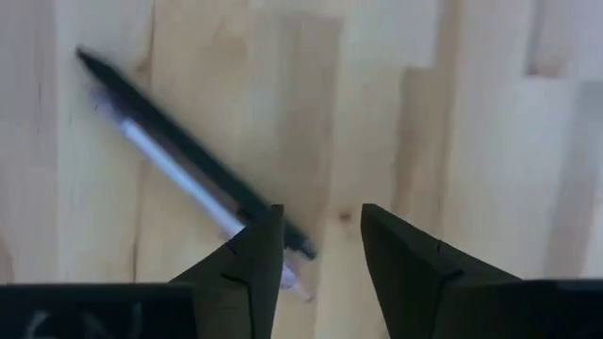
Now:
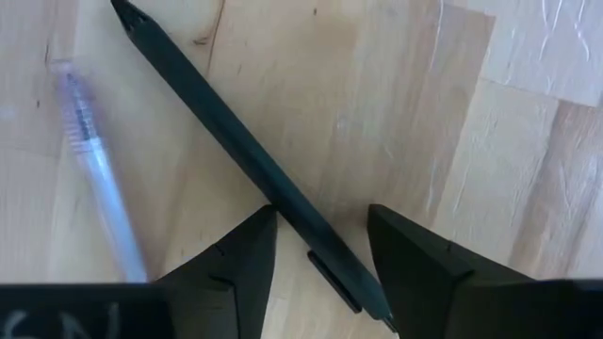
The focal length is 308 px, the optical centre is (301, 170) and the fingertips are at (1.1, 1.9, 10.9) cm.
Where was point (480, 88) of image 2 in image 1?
[344, 69]
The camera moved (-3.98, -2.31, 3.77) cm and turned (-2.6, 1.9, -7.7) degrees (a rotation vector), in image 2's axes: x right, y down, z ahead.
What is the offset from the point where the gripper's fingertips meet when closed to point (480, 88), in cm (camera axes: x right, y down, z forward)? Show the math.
Match in image 1: (344, 69)
Lens distortion: small
With the camera's turn undone = (344, 69) rotated by (2.6, -1.9, 7.7) degrees = (348, 60)
Parallax in x = 348 − 480 = -132 px
Pixels from centre = 348 − 301 = 47 px
Depth = (focal length × move right − pixels from centre × move ahead) / parallax = (308 × (-3.98) − 47 × 3.77) / (-132) = (-1225.84 − 177.19) / (-132) = -1403.03 / (-132) = 10.6 cm
Right of the camera = (x − centre x) × depth / focal length = (480 − 301) × 10.6 / 308 = 6.2 cm
Down from the camera = (y − centre y) × depth / focal length = (88 − 170) × 10.6 / 308 = -2.8 cm
Offset = (right, down, depth) − fingertips = (6.2, -2.8, 10.6) − (1.1, 1.9, 10.9) = (5.1, -4.7, -0.3) cm
If I closed now, would that point be between the fingertips? no
